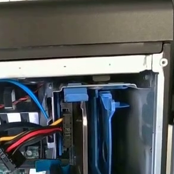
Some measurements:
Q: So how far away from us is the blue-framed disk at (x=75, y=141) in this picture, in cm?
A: Its depth is about 17.5 cm.
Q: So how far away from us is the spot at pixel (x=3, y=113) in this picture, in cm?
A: Its depth is about 21.2 cm.
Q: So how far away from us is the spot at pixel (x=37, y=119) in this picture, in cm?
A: Its depth is about 22.1 cm.
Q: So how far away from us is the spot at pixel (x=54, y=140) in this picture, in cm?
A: Its depth is about 21.4 cm.
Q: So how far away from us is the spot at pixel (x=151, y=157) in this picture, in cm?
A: Its depth is about 17.5 cm.
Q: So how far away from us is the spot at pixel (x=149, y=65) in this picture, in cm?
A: Its depth is about 15.7 cm.
